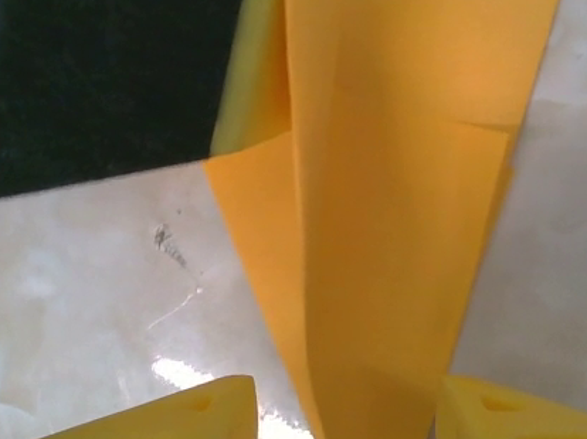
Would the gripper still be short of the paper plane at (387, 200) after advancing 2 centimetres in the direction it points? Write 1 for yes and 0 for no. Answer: 1
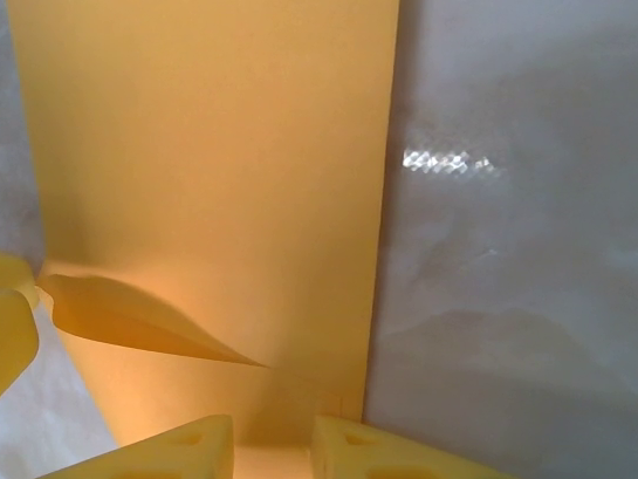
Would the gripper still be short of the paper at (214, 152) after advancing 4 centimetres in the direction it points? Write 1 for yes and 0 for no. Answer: 0
